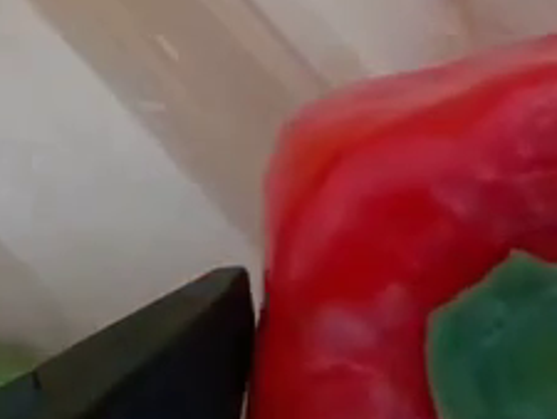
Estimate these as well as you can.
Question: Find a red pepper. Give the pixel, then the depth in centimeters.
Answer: <501, 313>, 9.0 centimetres

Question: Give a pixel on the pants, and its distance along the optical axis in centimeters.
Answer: I can't find the pants in this picture.

